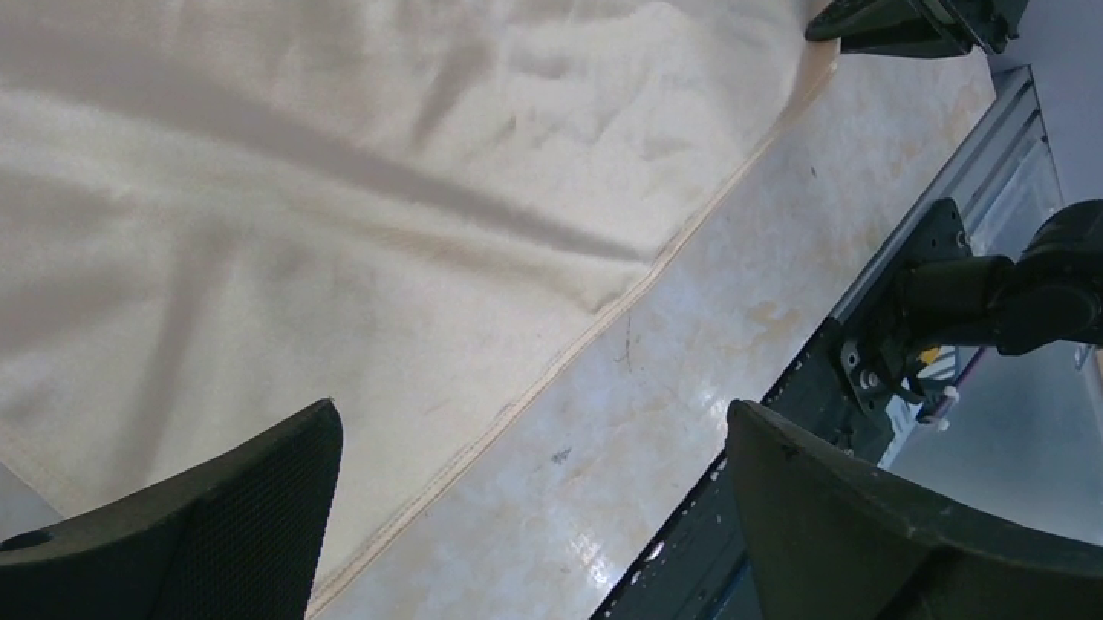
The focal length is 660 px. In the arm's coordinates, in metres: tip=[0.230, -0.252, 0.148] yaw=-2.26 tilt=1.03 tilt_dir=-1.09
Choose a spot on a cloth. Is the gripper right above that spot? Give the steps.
Cloth: pixel (268, 186)
Spot straight below the gripper: (347, 393)
Error right in the picture ≈ -0.033 m
Error up in the picture ≈ 0.076 m
Picture right, in the arm's axes = (cos(yaw), sin(yaw)) = (cos(-2.26), sin(-2.26)) = (-0.636, -0.772)
Picture up, in the arm's axes = (-sin(yaw), cos(yaw)) = (0.772, -0.636)
Move = error right × picture right + error up × picture up = -0.033 × (-0.636, -0.772) + 0.076 × (0.772, -0.636) = (0.080, -0.023) m
New position = tip + move = (0.230, -0.252) + (0.080, -0.023) = (0.310, -0.275) m
Distance to move = √(0.080² + (-0.023)²) = 0.083 m
Lined up (within 0.02 m)? 0.083 ≥ 0.02, so no
